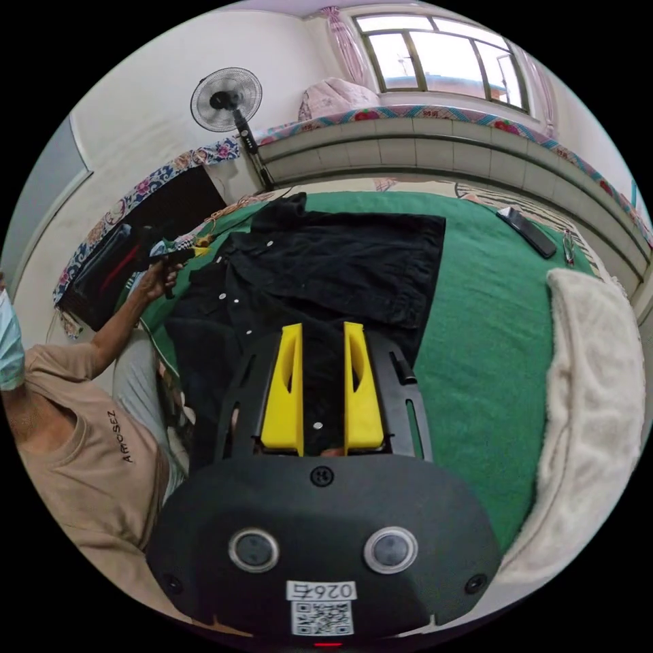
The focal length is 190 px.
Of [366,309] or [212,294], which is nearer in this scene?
[366,309]

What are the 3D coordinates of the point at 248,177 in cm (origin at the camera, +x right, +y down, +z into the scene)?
(-85.5, -165.4, 157.2)

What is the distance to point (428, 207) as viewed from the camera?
1.619 feet

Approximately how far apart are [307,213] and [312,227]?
0.08 meters

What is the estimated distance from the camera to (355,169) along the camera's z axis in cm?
127.2

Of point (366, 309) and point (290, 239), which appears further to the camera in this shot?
point (290, 239)

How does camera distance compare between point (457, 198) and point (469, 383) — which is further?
point (457, 198)

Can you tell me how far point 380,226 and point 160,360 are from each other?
0.80 metres

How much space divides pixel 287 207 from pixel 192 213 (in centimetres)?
134.3

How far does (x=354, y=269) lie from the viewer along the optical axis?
40.3 cm

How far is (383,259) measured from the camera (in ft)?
1.30

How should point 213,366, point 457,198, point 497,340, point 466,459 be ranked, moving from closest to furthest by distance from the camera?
point 466,459
point 497,340
point 213,366
point 457,198

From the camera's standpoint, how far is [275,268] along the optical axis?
0.51 meters

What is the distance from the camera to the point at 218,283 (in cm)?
56.1

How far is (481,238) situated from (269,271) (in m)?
0.60

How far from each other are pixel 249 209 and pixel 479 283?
1.18 meters

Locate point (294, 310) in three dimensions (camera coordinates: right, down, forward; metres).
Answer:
(-0.070, -0.042, 0.395)

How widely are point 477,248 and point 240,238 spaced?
783mm

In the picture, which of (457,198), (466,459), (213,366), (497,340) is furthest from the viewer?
(457,198)

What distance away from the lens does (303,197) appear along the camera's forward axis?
0.71 meters

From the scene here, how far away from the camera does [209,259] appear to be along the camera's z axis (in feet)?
2.39

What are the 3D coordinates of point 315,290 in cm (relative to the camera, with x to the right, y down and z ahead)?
(-2.4, -8.7, 40.5)

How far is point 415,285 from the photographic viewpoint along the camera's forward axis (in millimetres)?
337
